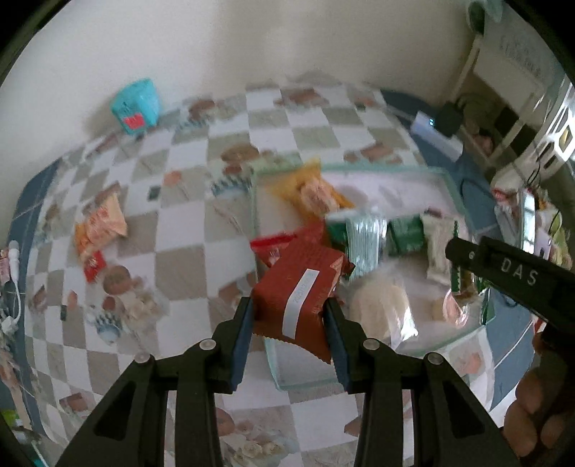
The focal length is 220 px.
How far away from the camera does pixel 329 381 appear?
0.189 meters

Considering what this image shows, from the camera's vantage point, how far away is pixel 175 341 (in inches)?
7.86

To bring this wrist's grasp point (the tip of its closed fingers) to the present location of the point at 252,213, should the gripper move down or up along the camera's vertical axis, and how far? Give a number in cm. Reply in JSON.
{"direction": "up", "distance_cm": 7.0}

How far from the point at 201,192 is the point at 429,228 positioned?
0.927 ft

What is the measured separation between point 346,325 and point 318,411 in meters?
0.159

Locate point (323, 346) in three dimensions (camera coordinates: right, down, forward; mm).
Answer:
(19, 52, 106)

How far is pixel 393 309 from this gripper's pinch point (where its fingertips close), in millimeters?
106

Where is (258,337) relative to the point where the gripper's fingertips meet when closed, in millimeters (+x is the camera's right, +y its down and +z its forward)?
(-28, 56, 77)

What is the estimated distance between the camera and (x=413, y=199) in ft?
0.899

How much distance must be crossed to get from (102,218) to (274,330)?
259 millimetres

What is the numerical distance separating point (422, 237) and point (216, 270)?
237 mm

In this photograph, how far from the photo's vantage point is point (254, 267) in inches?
9.22

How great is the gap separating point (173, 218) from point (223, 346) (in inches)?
8.86

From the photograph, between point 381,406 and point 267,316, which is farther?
point 267,316

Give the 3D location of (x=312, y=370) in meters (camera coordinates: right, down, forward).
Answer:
(0.025, 0.123, 0.194)

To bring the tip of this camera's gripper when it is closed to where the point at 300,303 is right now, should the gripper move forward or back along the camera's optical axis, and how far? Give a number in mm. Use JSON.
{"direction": "back", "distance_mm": 21}

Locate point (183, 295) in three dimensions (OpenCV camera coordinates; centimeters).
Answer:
(-11.3, 5.3, 21.9)

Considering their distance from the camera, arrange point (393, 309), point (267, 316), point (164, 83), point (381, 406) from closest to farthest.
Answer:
point (381, 406) → point (267, 316) → point (393, 309) → point (164, 83)

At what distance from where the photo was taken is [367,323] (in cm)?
18.0

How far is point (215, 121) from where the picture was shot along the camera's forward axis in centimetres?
32.5

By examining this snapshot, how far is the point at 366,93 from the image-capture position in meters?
0.361

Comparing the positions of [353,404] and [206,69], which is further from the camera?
[206,69]

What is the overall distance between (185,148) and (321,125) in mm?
224

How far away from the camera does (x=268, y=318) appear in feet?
0.380

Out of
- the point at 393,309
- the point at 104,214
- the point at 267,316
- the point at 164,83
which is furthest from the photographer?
the point at 164,83

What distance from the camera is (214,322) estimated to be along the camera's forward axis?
210 millimetres
